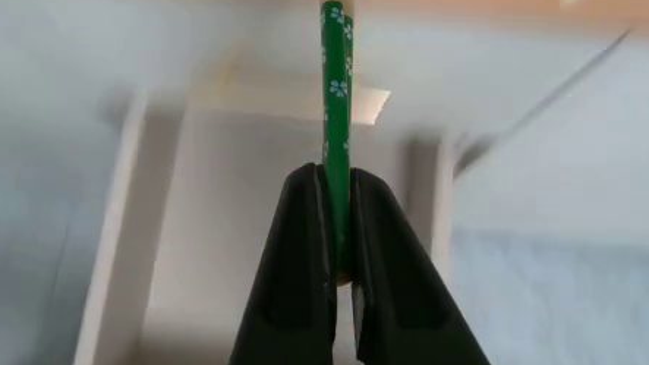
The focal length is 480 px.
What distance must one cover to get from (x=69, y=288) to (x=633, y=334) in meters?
1.136

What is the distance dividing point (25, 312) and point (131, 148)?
652 millimetres

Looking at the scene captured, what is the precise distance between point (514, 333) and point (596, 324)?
0.163m

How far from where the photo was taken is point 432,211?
1.631ft

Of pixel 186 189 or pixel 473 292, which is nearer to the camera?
pixel 186 189

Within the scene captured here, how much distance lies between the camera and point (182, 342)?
23.11 inches

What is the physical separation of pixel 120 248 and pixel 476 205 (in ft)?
1.808

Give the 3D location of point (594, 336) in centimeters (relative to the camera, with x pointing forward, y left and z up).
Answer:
(96.0, -53.1, -30.5)

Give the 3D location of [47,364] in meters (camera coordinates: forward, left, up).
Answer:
(0.920, 0.557, -0.365)

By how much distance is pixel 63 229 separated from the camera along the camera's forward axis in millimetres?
972

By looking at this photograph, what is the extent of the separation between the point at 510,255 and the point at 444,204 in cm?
56.3

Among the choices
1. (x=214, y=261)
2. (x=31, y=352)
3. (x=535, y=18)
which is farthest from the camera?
(x=31, y=352)

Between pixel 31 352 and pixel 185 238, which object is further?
pixel 31 352

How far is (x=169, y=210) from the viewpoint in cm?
62.6

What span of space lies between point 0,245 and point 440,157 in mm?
931

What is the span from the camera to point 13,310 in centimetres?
93.8

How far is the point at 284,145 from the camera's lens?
2.108ft

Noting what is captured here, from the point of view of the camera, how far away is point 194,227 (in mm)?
620

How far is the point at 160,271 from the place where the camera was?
607mm

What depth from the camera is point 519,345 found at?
955mm

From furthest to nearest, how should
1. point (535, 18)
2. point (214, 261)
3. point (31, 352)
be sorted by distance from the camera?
point (31, 352), point (214, 261), point (535, 18)

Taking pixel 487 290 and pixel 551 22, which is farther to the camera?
pixel 487 290

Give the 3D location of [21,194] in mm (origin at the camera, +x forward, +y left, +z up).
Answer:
(983, 646, -25)
